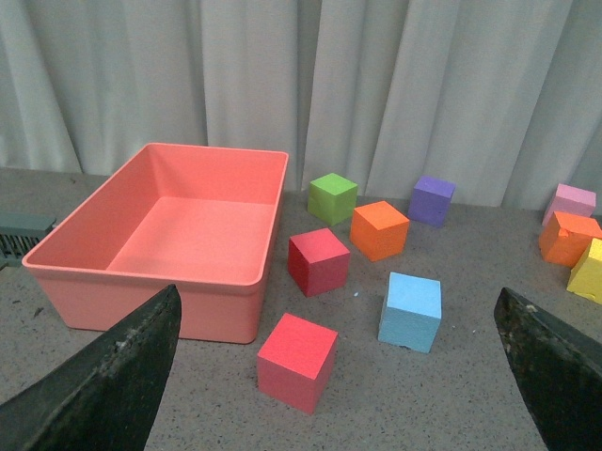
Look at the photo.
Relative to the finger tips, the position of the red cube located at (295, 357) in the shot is lower.
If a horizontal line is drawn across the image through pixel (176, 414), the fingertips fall above it.
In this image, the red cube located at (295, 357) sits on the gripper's left.
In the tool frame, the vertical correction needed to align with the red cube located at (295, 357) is 205 mm down.
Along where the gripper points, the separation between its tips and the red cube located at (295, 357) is 160 mm.
